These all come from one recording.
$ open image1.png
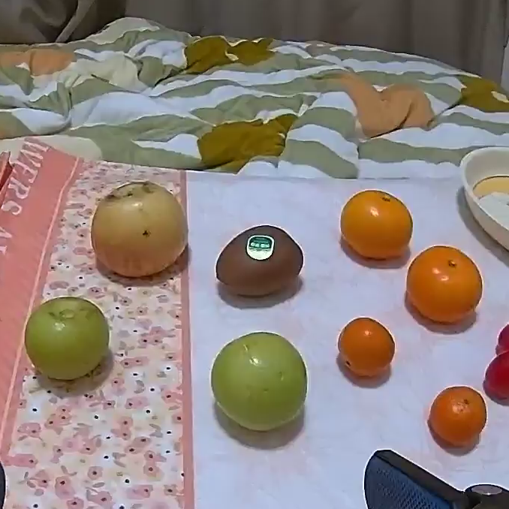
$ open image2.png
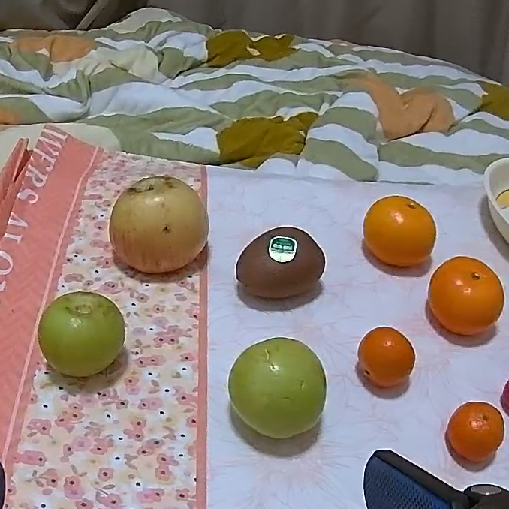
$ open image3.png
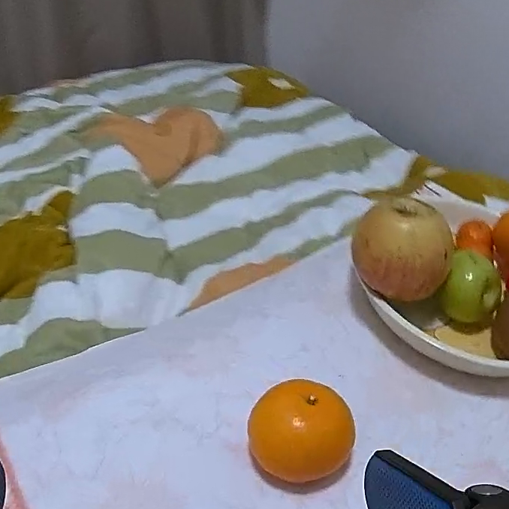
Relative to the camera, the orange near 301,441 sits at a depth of 28.7 centimetres.
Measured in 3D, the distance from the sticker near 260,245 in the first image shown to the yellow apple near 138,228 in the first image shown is 8.7 centimetres.
